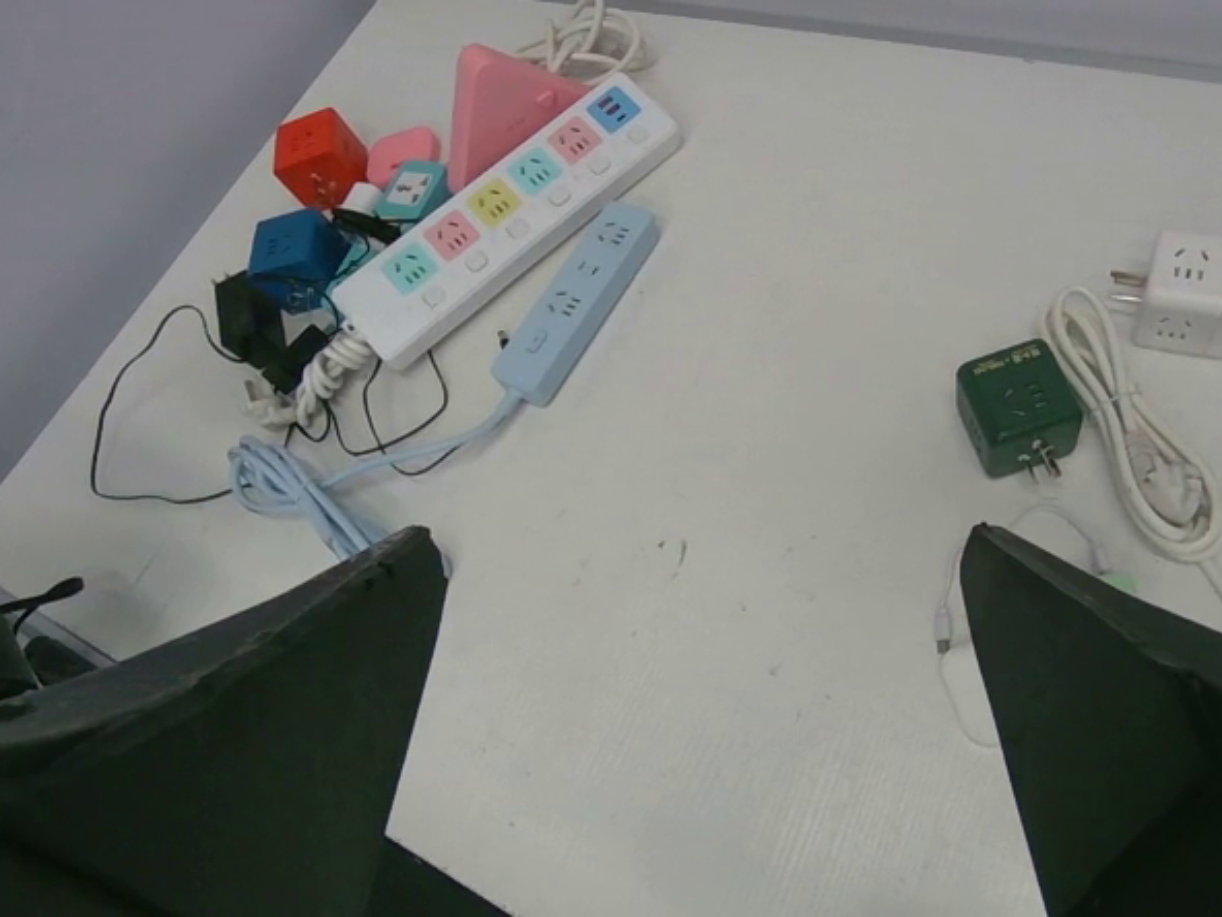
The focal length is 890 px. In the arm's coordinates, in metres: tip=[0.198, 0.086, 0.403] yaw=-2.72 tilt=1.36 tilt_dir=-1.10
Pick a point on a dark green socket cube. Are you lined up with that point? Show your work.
Dark green socket cube: pixel (1018, 405)
Spot straight below the gripper: (889, 782)
Error right in the picture: about 0.093 m
Error up in the picture: about 0.194 m
Picture right, in the arm's axes = (cos(yaw), sin(yaw)) = (cos(-2.72), sin(-2.72)) = (-0.912, -0.409)
Picture up, in the arm's axes = (-sin(yaw), cos(yaw)) = (0.409, -0.912)
Move = error right * picture right + error up * picture up = 0.093 * (-0.912, -0.409) + 0.194 * (0.409, -0.912) = (-0.005, -0.215) m
New position = tip + move = (0.198, 0.086) + (-0.005, -0.215) = (0.193, -0.129) m
Distance to move = sqrt((-0.005)^2 + (-0.215)^2) = 0.215 m
Lined up (within 0.02 m)? 0.215 >= 0.02, so no
